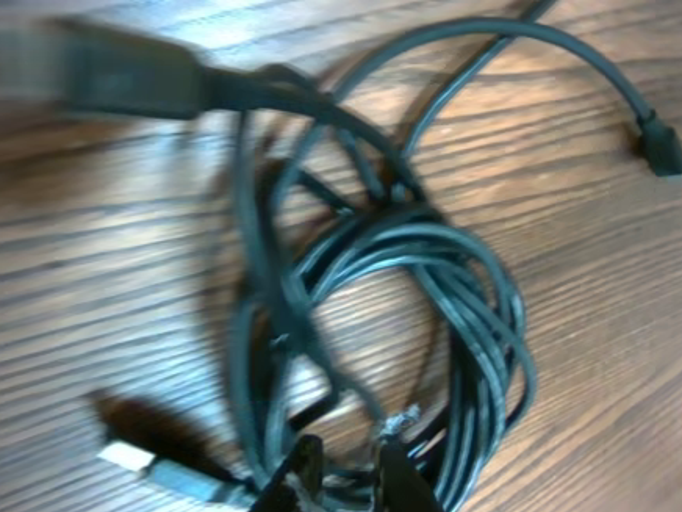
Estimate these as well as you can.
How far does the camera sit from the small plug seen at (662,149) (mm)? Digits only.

191

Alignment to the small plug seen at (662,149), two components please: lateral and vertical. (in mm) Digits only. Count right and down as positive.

116, -33

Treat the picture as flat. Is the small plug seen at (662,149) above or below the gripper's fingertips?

above

